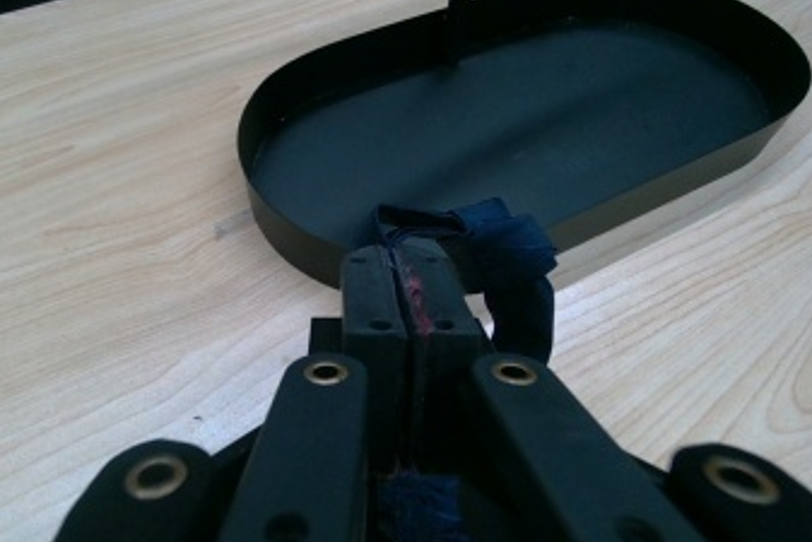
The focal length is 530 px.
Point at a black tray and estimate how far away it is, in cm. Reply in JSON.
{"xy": [572, 97], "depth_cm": 29.1}
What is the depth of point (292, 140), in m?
0.275
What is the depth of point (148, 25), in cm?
35.7
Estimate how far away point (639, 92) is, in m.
0.292
